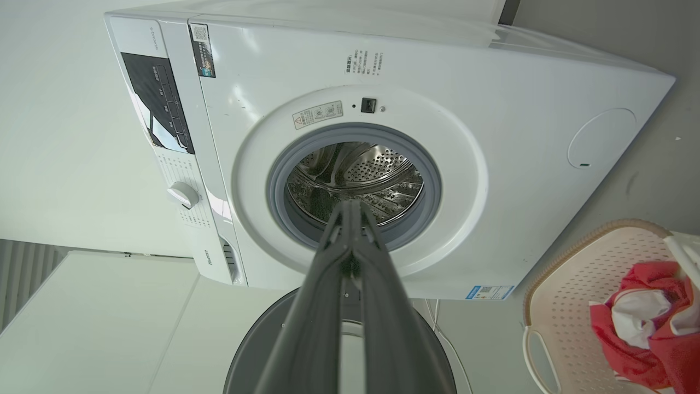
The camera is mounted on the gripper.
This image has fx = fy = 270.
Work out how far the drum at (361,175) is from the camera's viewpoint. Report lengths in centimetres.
Roughly 94.1 cm from the viewpoint.
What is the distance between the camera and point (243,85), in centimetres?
It's 37.7 cm away.
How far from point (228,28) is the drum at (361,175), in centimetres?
It's about 65.6 cm.
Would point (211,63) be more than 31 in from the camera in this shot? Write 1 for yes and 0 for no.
0
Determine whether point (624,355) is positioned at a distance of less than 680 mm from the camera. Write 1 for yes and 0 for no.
1
